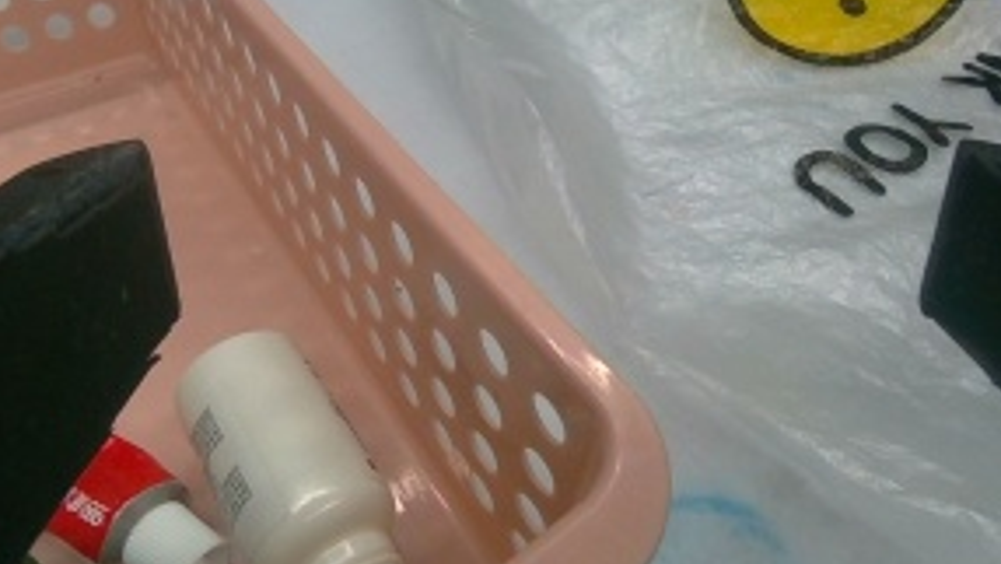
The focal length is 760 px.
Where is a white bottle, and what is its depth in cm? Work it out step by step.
Position in the image: (295, 485)
Edges: (230, 519), (370, 465)
Apparent span = √((370 − 230)² + (519 − 465)²) = 150 px
True span ≈ 2.9 cm
Depth = focal length × true span / apparent span = 760 × 2.9 / 150 = 14.7 cm
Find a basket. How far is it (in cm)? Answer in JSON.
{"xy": [75, 33], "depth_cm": 28.0}
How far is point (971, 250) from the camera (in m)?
0.08
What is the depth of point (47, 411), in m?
0.07
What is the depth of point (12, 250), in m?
0.06
